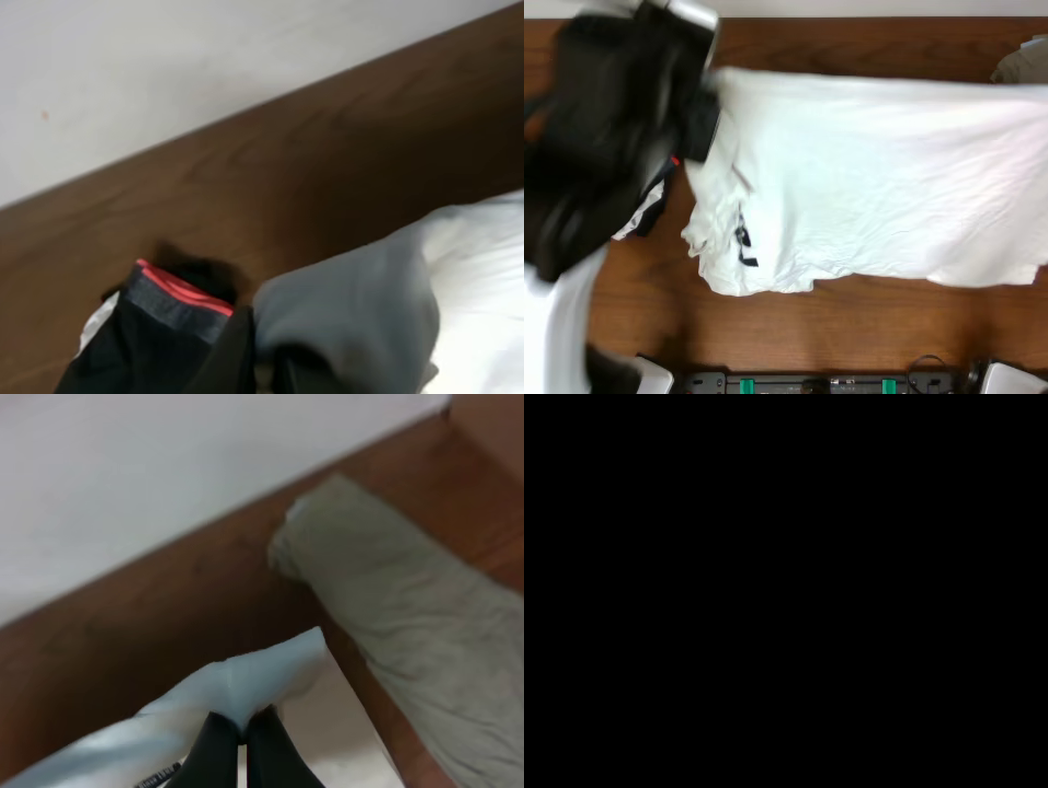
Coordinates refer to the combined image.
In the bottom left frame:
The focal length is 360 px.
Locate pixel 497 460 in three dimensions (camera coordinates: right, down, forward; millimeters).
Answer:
(395, -220, 616)

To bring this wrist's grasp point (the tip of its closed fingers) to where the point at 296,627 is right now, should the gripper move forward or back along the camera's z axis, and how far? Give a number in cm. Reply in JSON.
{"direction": "forward", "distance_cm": 47.4}

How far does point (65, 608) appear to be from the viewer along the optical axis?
0.691 meters

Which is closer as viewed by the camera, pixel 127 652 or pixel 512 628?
pixel 512 628

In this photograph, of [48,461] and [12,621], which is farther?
[12,621]

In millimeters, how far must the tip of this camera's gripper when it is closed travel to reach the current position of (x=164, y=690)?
518

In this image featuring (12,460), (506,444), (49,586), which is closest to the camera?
(12,460)

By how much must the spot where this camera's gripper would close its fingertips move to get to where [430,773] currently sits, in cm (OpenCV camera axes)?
(21.5, 19.2, 35.7)

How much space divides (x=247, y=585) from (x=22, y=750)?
0.483 m

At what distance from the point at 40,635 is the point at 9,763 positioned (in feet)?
0.756

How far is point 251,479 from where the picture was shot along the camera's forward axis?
2.162 ft

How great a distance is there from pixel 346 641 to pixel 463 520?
273 mm

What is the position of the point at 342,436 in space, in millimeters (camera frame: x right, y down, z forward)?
(147, -285, 659)

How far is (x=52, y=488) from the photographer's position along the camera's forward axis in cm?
51.8

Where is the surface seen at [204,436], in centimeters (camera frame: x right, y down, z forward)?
(-9.1, -24.3, 54.9)

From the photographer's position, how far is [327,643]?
21.55 inches

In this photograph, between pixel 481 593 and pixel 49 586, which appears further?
pixel 49 586

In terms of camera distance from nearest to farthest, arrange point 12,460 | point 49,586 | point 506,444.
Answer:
point 12,460, point 506,444, point 49,586

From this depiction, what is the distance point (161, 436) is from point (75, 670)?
43.3cm

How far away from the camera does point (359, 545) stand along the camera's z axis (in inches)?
22.79

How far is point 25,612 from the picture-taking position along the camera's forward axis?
0.706 metres

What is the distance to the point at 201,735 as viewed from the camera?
2.74 inches

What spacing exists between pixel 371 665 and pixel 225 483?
15.63 inches

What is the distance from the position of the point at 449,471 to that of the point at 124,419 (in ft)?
1.765

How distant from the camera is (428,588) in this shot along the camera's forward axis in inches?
20.86

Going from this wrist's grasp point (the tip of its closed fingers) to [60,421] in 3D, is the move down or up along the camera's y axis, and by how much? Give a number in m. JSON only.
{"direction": "up", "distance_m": 0.260}

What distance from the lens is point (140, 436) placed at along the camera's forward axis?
508mm
